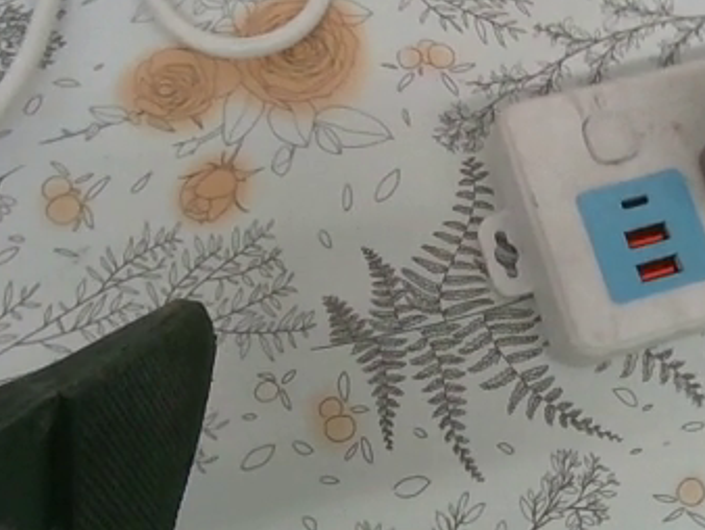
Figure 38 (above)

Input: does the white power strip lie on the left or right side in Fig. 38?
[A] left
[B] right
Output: [B]
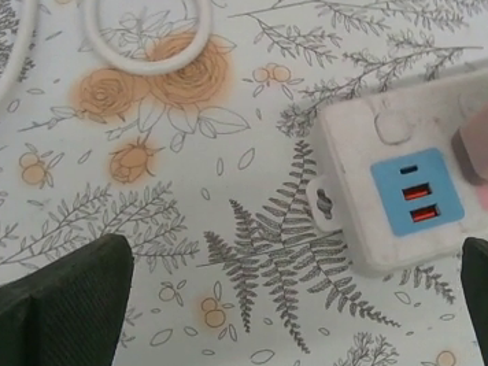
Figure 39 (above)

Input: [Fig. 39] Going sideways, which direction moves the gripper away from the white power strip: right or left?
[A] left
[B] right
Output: [A]
